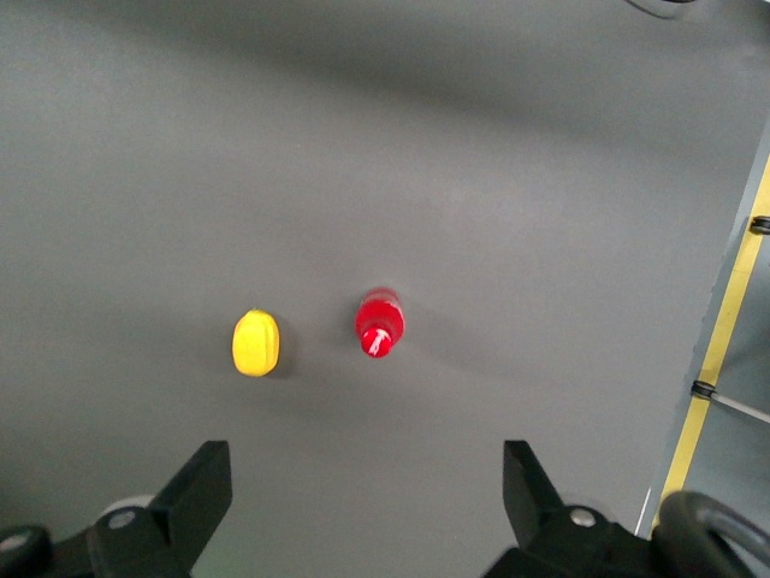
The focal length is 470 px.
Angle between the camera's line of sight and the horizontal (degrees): 83
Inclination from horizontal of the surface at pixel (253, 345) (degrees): 4
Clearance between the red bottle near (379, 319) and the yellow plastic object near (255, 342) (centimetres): 11.1
